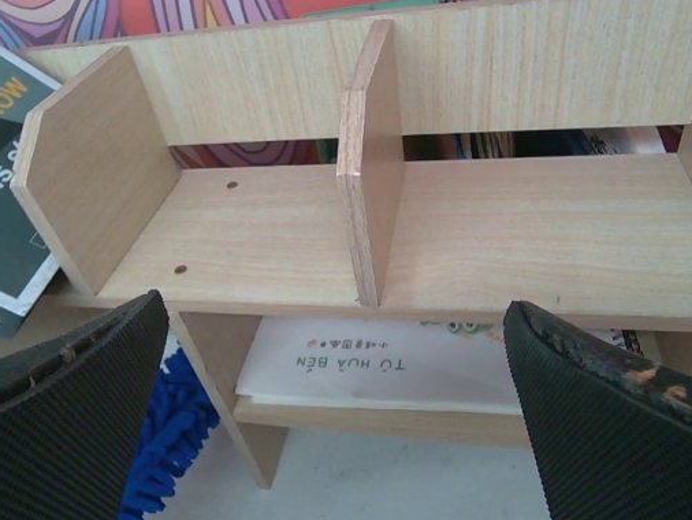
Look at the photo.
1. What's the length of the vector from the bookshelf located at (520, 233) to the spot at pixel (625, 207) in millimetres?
67 mm.
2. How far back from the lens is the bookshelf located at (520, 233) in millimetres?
324 mm.
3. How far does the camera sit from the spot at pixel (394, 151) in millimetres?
342 mm.
